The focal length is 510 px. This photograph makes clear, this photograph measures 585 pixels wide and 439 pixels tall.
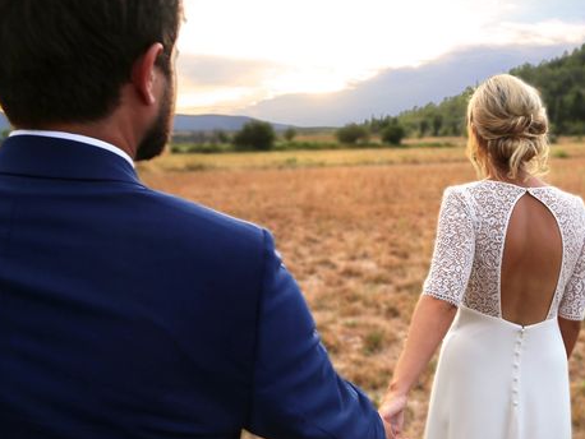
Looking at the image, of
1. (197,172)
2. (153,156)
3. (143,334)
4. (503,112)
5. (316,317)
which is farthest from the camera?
(197,172)

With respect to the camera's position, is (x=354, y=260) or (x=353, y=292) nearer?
(x=353, y=292)

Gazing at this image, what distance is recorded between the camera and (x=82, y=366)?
872 mm

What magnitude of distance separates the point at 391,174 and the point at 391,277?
772 inches

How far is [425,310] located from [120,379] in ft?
4.90

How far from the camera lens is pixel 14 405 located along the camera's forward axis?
0.86m

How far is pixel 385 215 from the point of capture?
1519 centimetres

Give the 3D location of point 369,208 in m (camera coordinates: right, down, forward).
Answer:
(2.49, -0.35, 16.22)

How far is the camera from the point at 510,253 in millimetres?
2108

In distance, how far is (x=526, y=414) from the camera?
87.3 inches

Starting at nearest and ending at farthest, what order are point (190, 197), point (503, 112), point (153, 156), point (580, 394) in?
1. point (153, 156)
2. point (503, 112)
3. point (580, 394)
4. point (190, 197)

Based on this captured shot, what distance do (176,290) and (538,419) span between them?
2008mm

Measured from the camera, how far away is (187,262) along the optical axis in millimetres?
901

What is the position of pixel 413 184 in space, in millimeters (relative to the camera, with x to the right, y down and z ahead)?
(5411, -1569, 22497)

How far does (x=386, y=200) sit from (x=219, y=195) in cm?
708

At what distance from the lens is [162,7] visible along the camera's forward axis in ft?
3.40

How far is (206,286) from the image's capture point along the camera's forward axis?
35.6 inches

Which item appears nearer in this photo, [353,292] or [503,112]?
[503,112]

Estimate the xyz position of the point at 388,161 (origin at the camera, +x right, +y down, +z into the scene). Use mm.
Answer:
(7429, -4459, 38766)

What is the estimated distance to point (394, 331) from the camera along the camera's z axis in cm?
629

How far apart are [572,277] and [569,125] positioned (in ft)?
246

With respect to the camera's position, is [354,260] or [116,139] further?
[354,260]

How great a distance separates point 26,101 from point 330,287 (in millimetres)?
7591
